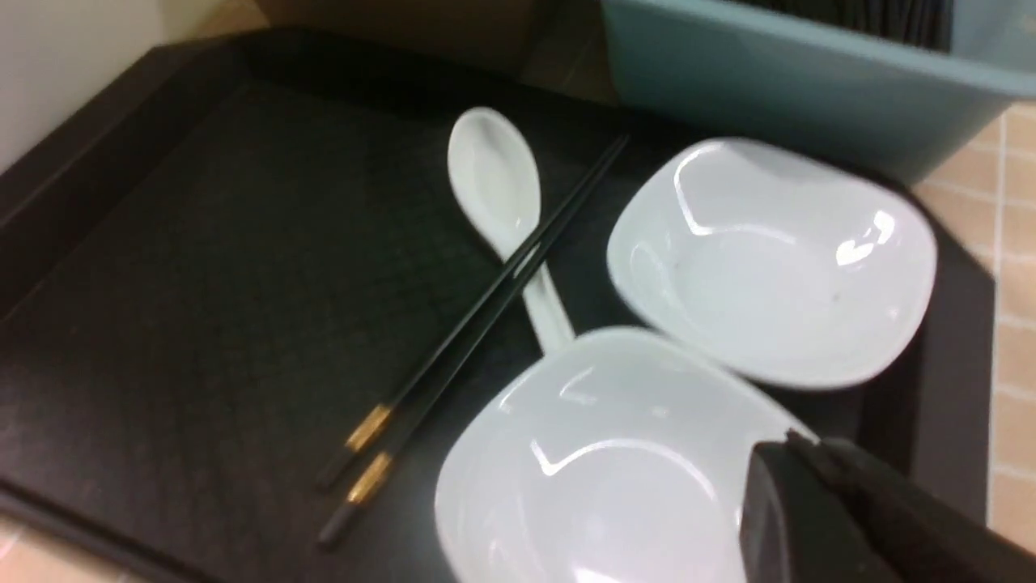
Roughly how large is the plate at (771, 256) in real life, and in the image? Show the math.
True size ≈ 13.5 cm
Edges: (625, 209), (920, 321)
Size in pixels = √((920 − 625)² + (321 − 209)²) = 316 px
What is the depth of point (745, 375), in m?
0.294
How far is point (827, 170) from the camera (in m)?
0.366
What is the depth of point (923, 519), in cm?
8.9
